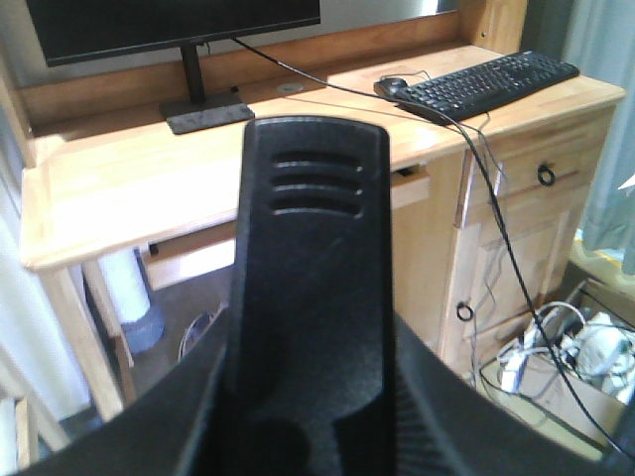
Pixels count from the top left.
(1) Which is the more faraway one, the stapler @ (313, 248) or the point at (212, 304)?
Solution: point at (212, 304)
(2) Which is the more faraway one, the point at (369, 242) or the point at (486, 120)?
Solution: point at (486, 120)
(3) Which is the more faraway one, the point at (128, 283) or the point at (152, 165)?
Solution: point at (128, 283)
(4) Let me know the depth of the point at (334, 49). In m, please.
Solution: 1.296
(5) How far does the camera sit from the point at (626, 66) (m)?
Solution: 1.422
